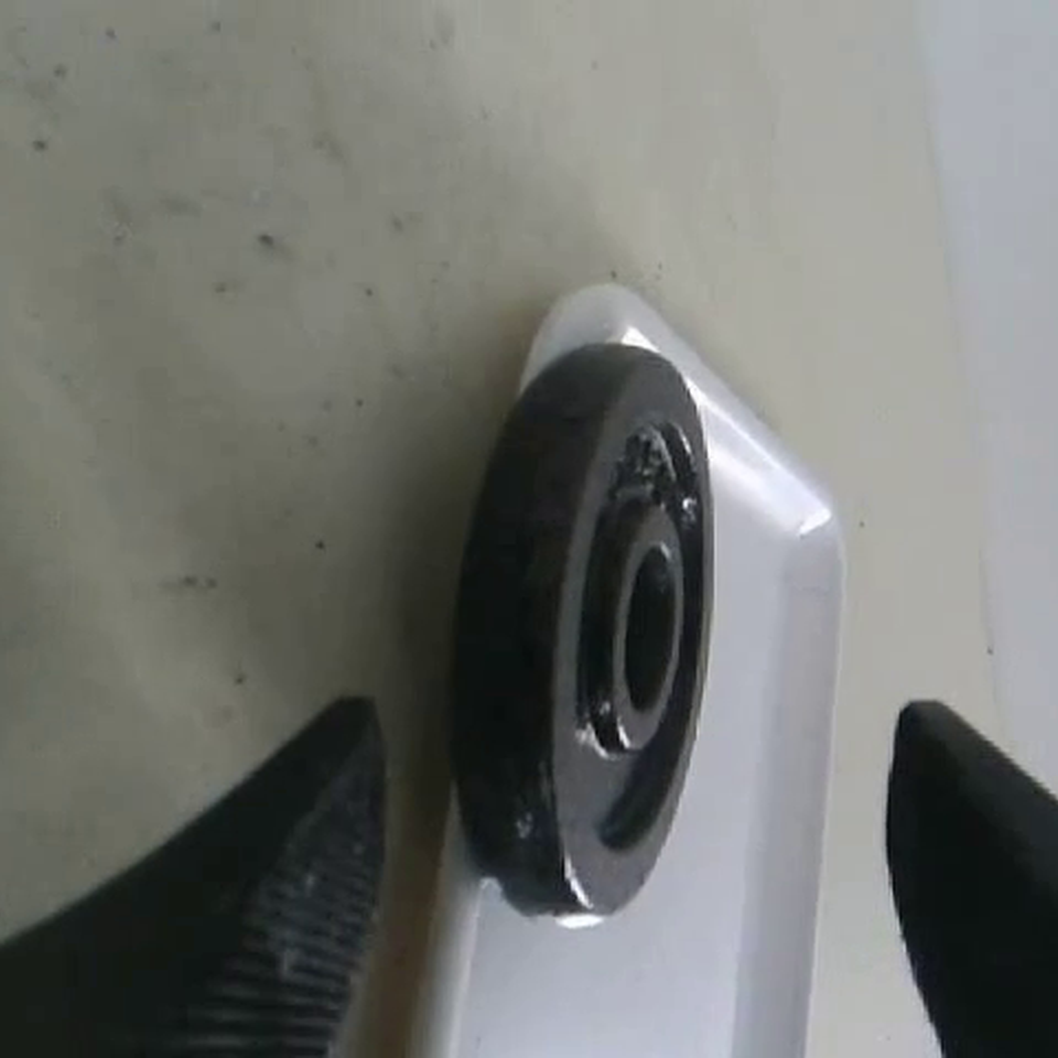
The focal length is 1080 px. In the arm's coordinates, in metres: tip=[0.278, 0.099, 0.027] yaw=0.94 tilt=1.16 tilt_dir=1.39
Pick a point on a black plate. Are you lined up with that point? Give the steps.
Black plate: pixel (541, 660)
Going straight down, the gripper lands at: (318, 731)
Gap right in the picture ≈ 0.009 m
Gap up in the picture ≈ 0.010 m
Picture right, in the arm's axes = (cos(yaw), sin(yaw)) = (cos(0.94), sin(0.94)) = (0.590, 0.808)
Picture up, in the arm's axes = (-sin(yaw), cos(yaw)) = (-0.808, 0.590)
Move = gap right × picture right + gap up × picture up = 0.009 × (0.590, 0.808) + 0.010 × (-0.808, 0.590) = (-0.003, 0.013) m
New position = tip + move = (0.278, 0.099) + (-0.003, 0.013) = (0.275, 0.112) m
Length of the move = √((-0.003)² + 0.013²) = 0.013 m
Lined up (within 0.02 m)? 0.013 < 0.02, so yes
